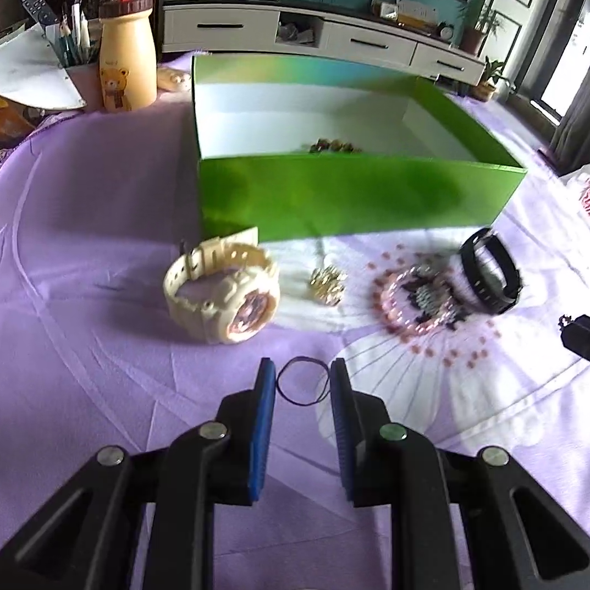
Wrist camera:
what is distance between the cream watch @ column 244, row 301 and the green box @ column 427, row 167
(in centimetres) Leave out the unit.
15.0
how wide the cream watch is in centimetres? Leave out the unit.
6.0
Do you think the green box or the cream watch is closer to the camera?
cream watch
